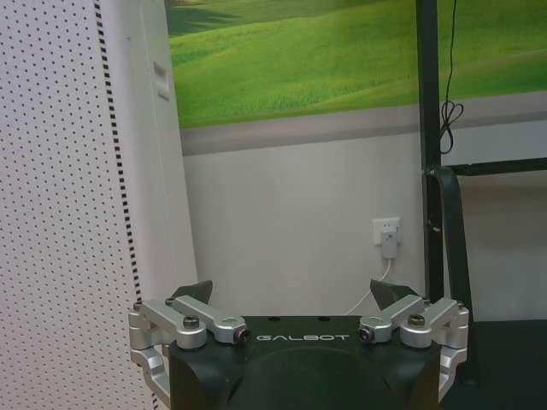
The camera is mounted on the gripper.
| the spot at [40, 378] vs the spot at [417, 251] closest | The spot at [40, 378] |
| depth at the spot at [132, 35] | 606 millimeters |
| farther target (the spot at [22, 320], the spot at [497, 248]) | The spot at [497, 248] |
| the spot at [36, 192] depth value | 592 millimeters |
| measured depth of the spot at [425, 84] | 865 millimeters |
